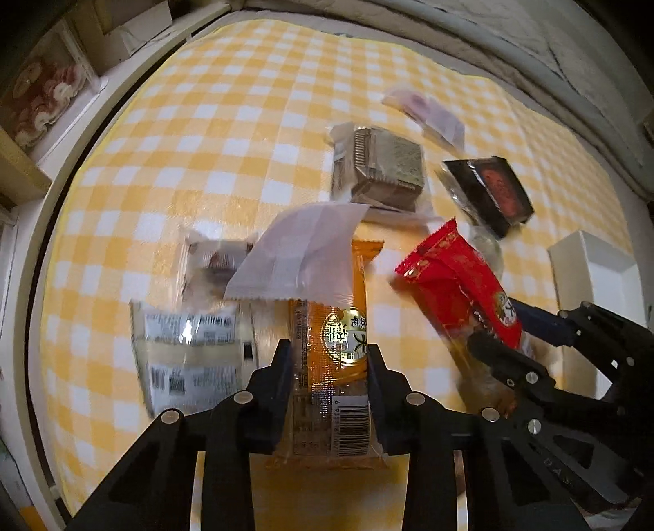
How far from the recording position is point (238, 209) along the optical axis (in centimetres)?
16.1

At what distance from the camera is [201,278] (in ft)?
0.468

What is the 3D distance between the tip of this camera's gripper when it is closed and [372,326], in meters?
0.037

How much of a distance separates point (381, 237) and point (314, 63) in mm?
236

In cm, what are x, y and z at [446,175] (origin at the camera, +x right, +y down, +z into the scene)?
(10.1, -9.3, 19.5)

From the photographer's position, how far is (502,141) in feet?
0.750

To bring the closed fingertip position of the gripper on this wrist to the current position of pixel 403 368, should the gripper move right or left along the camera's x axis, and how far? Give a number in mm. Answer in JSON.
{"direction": "right", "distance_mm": 46}

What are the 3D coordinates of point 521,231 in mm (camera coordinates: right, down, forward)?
(184, -50, 197)

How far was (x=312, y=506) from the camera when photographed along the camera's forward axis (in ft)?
0.389

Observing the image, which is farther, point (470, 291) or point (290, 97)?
point (290, 97)

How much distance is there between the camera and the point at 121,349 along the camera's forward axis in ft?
0.398

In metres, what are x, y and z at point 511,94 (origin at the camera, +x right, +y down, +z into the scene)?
(0.364, -0.376, 0.318)

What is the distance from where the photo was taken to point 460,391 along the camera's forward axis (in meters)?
0.148

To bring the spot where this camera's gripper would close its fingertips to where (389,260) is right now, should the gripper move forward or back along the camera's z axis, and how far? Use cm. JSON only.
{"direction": "forward", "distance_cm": 3.6}

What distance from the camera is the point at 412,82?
239 mm

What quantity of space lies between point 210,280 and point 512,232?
0.248 m

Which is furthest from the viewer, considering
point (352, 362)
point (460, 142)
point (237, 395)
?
point (460, 142)

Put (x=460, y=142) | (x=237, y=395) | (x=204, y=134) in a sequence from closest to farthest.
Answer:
(x=237, y=395)
(x=204, y=134)
(x=460, y=142)

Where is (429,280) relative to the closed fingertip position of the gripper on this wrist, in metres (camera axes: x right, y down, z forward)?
(0.060, -0.038, 0.016)

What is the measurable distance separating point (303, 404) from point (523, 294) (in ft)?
0.645

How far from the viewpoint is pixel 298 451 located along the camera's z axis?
9.6 cm

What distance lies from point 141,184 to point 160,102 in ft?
0.360

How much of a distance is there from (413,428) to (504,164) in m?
0.237

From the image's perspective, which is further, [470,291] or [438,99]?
[438,99]

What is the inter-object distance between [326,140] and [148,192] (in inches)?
5.64

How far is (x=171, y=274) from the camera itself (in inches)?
5.56

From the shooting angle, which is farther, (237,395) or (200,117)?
(200,117)
